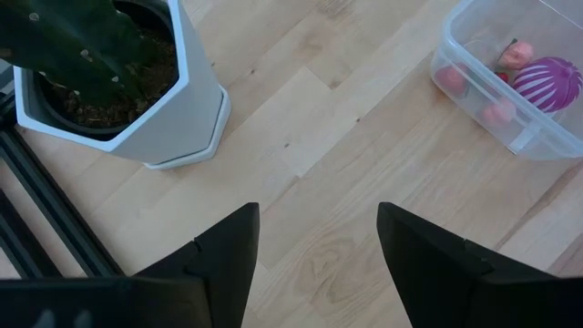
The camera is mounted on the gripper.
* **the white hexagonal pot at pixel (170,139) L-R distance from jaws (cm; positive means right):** -12
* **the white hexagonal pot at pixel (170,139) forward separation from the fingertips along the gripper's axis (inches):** 6
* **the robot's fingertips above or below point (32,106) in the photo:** below
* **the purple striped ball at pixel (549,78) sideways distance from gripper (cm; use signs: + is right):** 24
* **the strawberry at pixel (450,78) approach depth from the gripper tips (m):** 0.21
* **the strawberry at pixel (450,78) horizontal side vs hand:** right
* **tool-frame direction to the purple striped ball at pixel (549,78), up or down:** up
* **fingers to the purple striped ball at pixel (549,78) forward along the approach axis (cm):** 20
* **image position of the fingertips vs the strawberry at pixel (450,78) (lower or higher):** lower
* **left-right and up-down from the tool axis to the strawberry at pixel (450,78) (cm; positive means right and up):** [15, 4]
